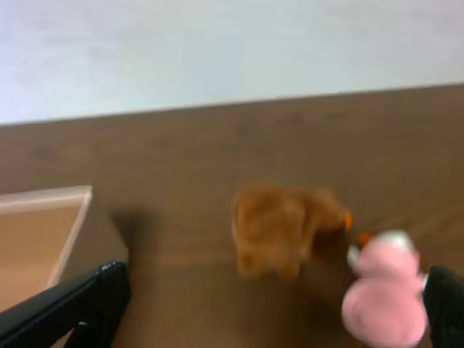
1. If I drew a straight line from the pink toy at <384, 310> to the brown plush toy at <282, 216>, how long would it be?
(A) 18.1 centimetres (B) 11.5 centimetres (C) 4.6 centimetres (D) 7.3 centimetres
(B)
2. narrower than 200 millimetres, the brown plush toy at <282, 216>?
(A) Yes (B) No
(A)
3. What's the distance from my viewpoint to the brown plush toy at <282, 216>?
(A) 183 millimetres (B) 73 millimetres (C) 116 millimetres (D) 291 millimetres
(D)
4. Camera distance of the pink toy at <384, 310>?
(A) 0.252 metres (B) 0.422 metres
(A)
